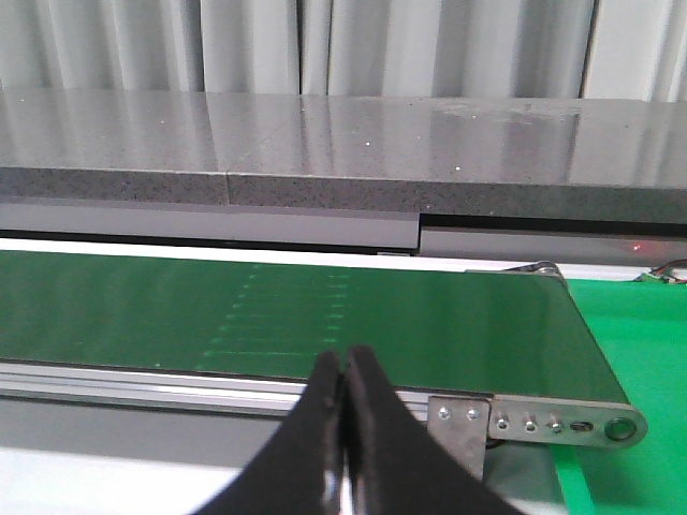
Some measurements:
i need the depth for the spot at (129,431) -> About 36.7 centimetres.
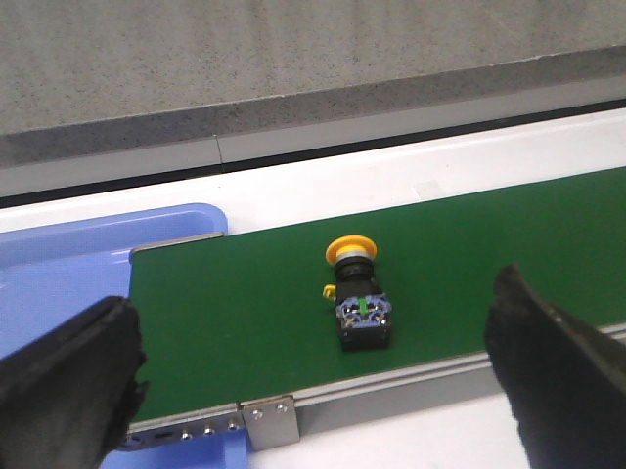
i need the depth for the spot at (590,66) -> About 56.5 centimetres.
